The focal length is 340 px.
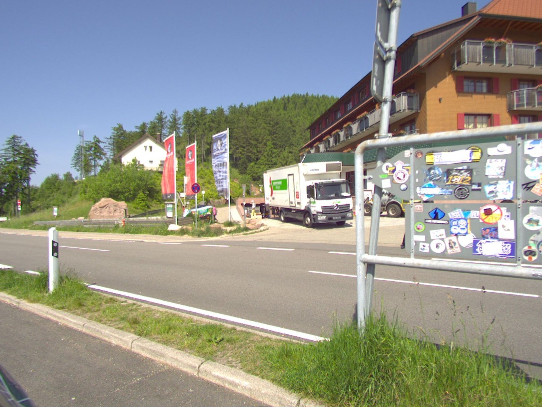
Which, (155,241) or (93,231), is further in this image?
(93,231)

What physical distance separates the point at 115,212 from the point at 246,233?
73.4 ft

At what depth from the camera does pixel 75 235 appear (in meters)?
24.2

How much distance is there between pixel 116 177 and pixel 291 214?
1148 inches

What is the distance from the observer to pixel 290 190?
2095cm

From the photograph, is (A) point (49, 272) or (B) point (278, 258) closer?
(A) point (49, 272)

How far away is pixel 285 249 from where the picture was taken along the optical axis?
12.6m

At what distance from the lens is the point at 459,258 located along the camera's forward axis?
952cm

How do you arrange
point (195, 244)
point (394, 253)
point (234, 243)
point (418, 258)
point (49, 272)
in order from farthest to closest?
point (195, 244), point (234, 243), point (394, 253), point (418, 258), point (49, 272)

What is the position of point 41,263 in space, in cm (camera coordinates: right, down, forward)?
(-669, 169, 971)

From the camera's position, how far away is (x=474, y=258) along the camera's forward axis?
31.0 ft

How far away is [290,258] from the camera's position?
9995mm

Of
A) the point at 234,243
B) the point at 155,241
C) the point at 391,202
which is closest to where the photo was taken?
the point at 234,243

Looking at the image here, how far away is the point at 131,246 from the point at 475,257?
45.5 feet

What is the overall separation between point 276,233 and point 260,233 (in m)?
0.93

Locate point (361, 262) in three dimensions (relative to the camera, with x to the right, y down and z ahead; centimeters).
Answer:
(241, 152, 909)

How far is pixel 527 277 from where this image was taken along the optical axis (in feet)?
22.6

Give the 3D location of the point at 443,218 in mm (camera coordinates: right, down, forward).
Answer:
(1101, 92, 2187)

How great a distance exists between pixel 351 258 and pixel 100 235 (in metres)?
19.7

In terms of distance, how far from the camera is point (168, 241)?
59.4 feet

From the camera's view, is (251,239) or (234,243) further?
(251,239)

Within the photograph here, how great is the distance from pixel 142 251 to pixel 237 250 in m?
3.60

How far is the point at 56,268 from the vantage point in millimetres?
8865
